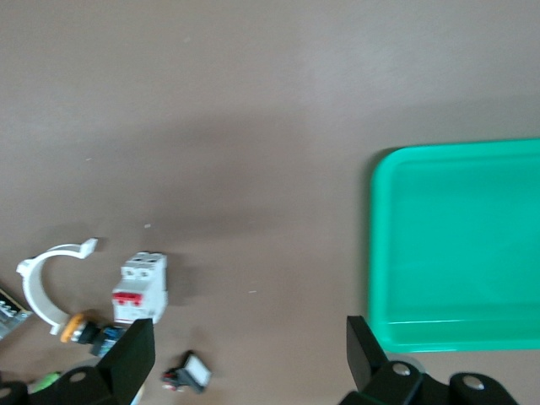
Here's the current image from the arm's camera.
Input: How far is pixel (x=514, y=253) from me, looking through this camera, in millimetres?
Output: 397 mm
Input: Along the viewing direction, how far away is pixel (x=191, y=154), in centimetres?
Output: 37.8 cm
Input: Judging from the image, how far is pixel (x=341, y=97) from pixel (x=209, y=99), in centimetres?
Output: 14.4 cm
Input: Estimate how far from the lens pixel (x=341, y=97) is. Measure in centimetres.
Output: 35.3 cm
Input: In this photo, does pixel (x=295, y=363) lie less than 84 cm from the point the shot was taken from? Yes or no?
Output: Yes
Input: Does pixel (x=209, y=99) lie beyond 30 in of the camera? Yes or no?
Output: No
